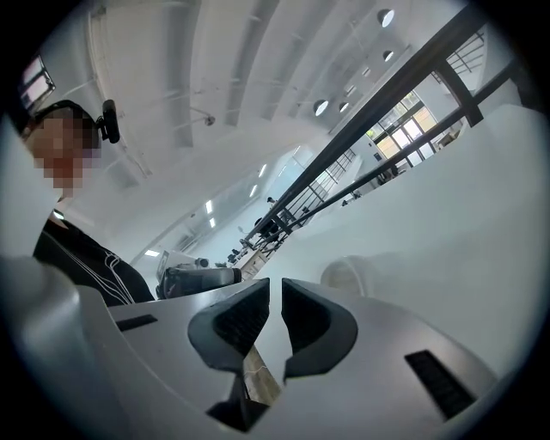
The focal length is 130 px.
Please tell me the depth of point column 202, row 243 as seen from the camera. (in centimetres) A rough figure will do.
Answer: 586 centimetres
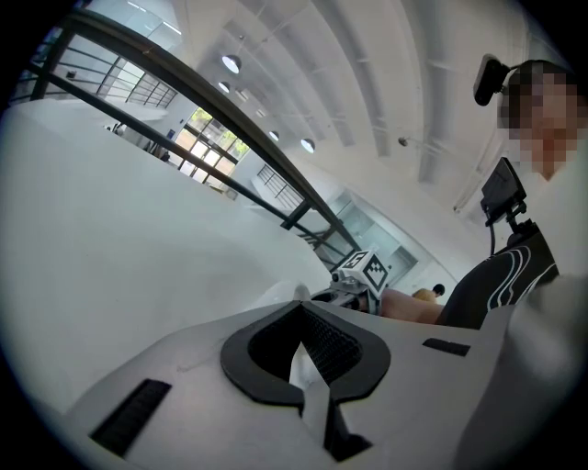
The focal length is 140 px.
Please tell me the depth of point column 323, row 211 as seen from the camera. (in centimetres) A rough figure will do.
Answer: 101 centimetres
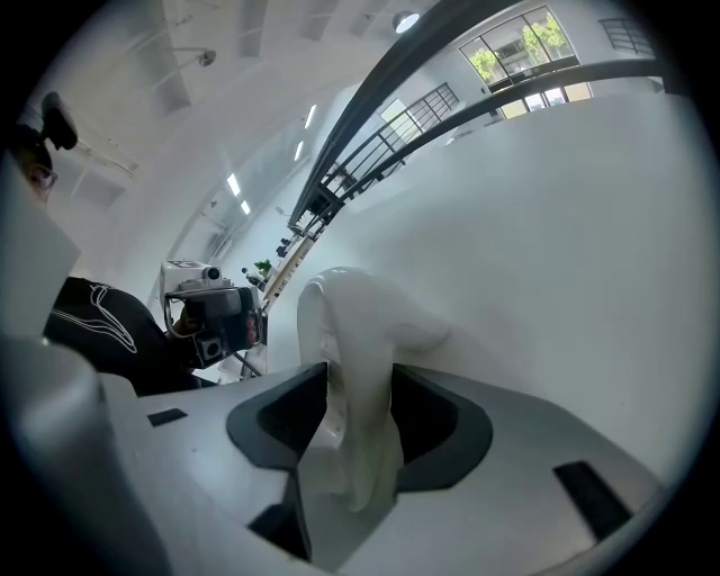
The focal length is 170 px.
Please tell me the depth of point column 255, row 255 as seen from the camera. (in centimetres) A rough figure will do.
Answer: 565 centimetres
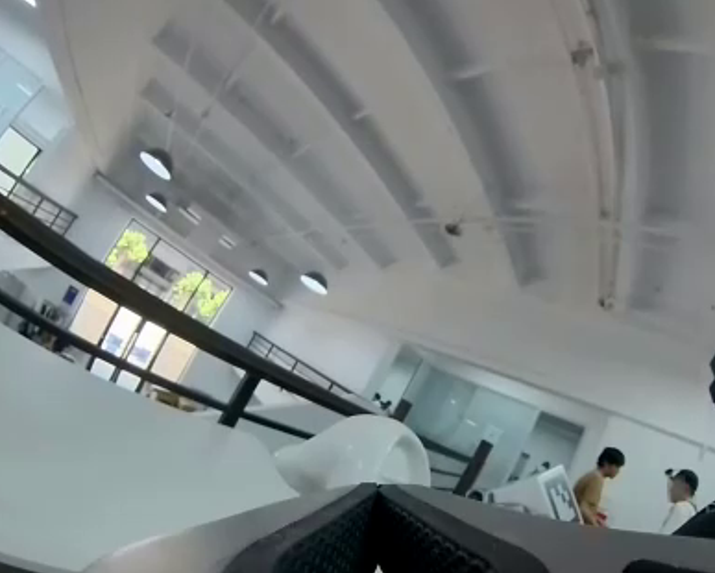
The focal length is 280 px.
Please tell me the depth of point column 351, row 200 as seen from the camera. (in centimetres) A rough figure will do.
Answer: 534 centimetres
